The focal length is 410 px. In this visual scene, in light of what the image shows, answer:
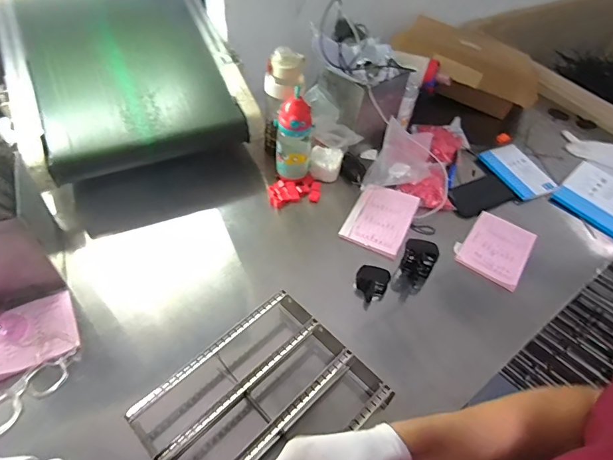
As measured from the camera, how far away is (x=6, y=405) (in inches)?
24.38

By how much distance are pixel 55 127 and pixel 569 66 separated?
2.249m

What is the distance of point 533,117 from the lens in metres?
1.204

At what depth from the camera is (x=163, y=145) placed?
878mm

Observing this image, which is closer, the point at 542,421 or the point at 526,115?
the point at 542,421

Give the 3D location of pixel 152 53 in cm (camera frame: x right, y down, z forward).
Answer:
(-35.9, -41.1, 94.2)

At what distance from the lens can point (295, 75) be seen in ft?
2.881

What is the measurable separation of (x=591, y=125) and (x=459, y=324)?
2.466ft

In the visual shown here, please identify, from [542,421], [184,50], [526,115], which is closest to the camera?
[542,421]

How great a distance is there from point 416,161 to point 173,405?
732 millimetres

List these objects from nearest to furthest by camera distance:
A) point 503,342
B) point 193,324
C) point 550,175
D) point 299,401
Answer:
1. point 299,401
2. point 193,324
3. point 550,175
4. point 503,342

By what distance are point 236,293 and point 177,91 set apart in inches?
19.02

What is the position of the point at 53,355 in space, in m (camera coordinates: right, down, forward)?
(-0.417, 0.207, 0.661)

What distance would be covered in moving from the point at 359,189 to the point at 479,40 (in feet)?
2.305

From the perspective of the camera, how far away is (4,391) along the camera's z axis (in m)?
0.630

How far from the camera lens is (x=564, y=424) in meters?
0.369

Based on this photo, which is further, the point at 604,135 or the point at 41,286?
the point at 604,135

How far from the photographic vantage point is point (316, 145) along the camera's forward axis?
0.995 m

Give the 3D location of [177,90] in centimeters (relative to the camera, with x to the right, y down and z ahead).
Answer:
(-29.5, -31.9, 92.5)

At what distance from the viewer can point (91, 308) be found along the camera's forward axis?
0.769m

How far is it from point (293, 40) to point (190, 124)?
0.378m

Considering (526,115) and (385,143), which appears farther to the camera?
(526,115)

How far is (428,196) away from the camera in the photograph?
3.115 feet
